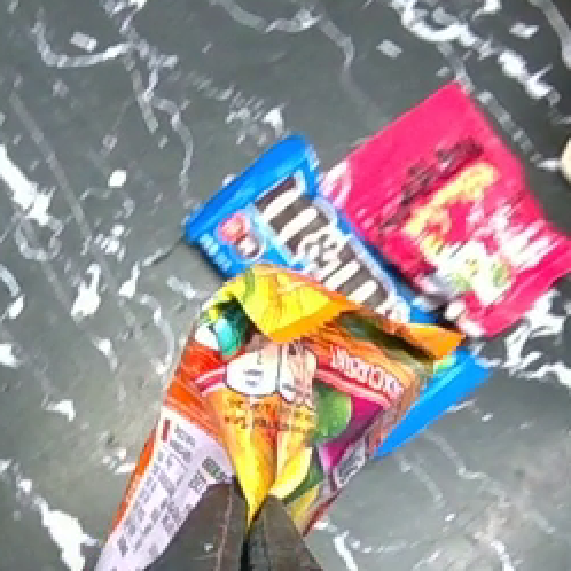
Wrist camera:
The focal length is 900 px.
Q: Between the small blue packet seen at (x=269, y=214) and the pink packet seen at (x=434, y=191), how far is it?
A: It comes to 7.9 centimeters.
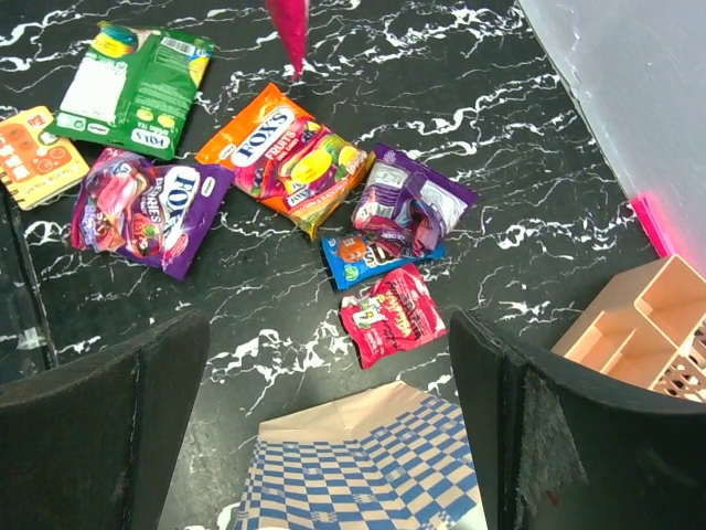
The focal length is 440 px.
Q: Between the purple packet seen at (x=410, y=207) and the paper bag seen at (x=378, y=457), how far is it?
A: It comes to 25.8 centimeters.
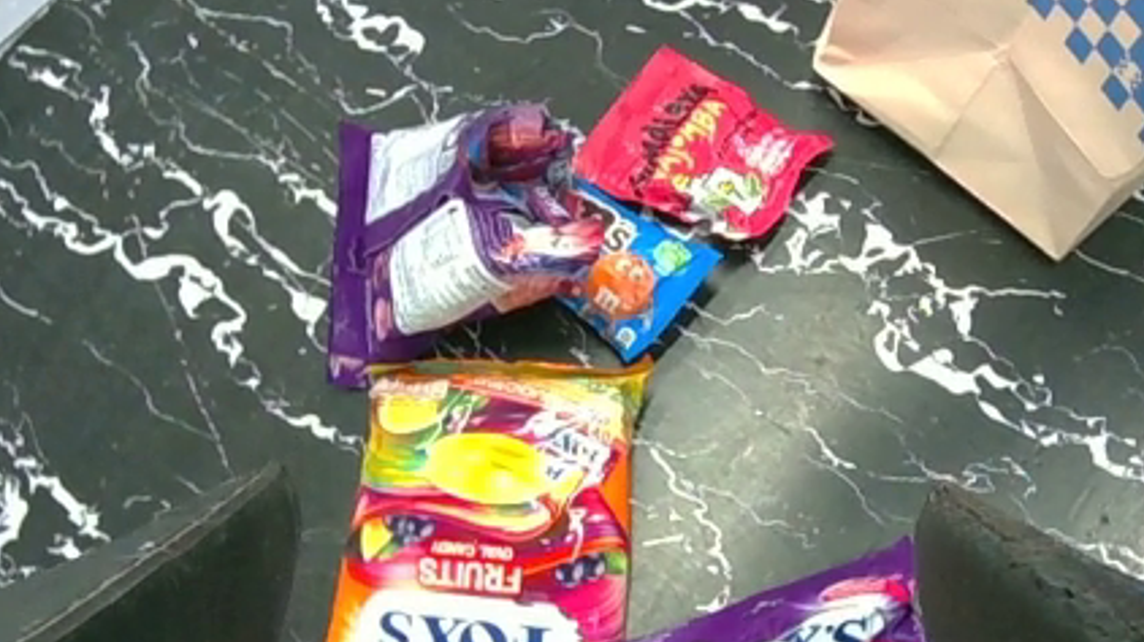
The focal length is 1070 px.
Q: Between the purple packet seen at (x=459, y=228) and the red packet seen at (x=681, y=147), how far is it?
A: It comes to 13.7 centimeters.
